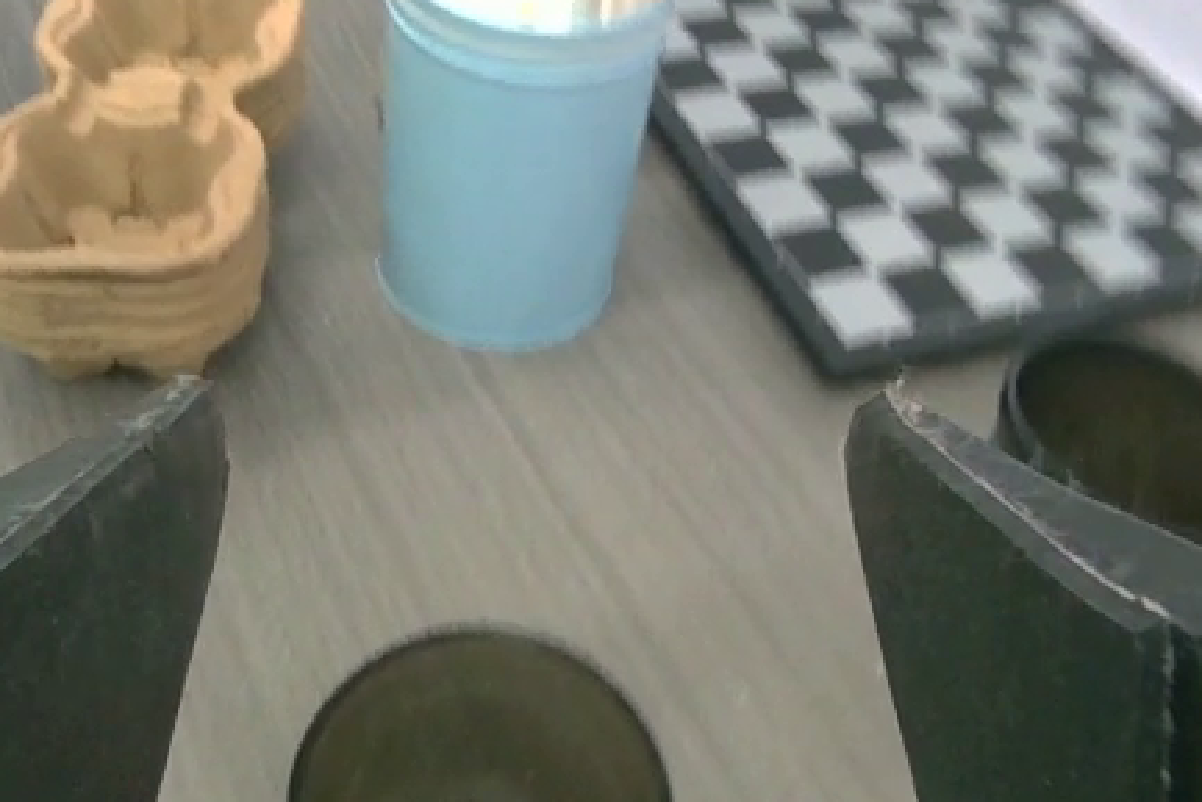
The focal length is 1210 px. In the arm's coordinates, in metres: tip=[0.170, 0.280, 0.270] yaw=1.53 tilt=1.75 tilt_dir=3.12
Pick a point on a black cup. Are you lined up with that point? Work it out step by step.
Black cup: at (1114, 417)
Where the gripper would land if lowered straight down: below the image
Error right in the image ≈ 0.227 m
Error up in the image ≈ 0.187 m
Image right, in the arm's axes = (cos(yaw), sin(yaw)) = (cos(1.53), sin(1.53)) = (0.041, 0.999)
Image up, in the arm's axes = (-sin(yaw), cos(yaw)) = (-0.999, 0.041)
Move = error right × image right + error up × image up = 0.227 × (0.041, 0.999) + 0.187 × (-0.999, 0.041) = (-0.178, 0.234) m
Target = tip + move = (0.170, 0.280) + (-0.178, 0.234) = (-0.008, 0.514) m
Length of the move = √((-0.178)² + 0.234²) = 0.294 m
Lined up (within 0.02 m)? 0.294 ≥ 0.02, so no
